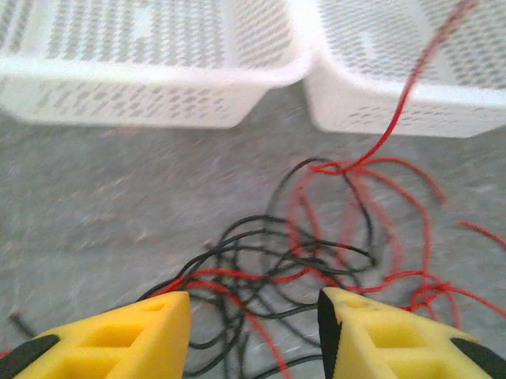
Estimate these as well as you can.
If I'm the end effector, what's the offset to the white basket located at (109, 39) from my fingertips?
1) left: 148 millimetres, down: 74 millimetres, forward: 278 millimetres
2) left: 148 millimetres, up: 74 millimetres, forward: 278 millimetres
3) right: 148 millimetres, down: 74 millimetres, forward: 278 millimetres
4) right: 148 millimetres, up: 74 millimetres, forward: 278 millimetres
2) left: 148 millimetres, up: 74 millimetres, forward: 278 millimetres

